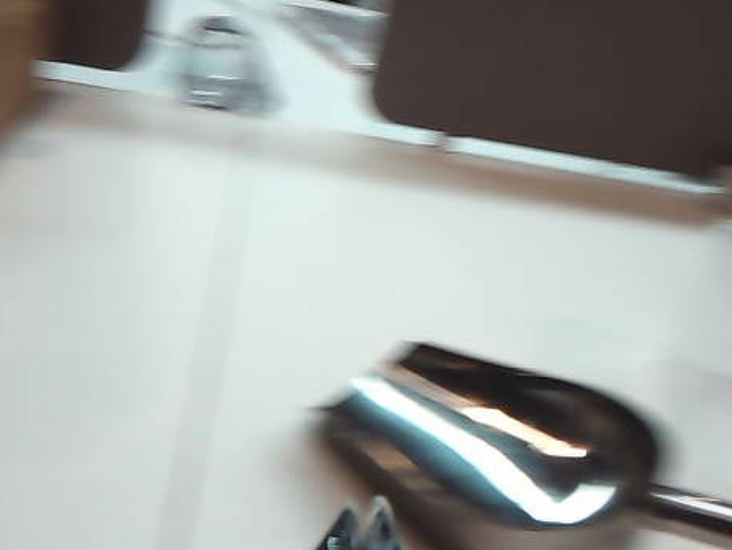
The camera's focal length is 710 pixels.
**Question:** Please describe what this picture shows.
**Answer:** The picture is a blurry view of a shiny metal scoop lying on a white surface, with dark brown panels and a clear object along the far edge.

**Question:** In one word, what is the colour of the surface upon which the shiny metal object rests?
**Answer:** White

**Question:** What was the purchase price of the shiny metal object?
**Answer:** The photo cannot show that.

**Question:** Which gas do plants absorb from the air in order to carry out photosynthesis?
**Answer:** Carbon dioxide

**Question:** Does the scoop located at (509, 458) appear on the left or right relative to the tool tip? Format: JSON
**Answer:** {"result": "right"}

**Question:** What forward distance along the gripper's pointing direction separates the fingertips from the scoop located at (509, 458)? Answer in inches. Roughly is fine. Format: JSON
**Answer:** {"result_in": 3}

